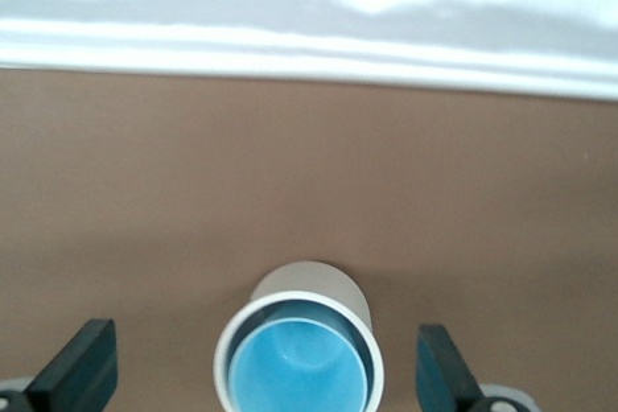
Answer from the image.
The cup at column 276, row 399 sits 14.4 centimetres from the gripper's fingertips.
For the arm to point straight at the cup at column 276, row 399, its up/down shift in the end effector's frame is 8.6 centimetres down.
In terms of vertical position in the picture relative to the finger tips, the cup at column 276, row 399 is further down.
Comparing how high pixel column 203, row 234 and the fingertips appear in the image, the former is higher.
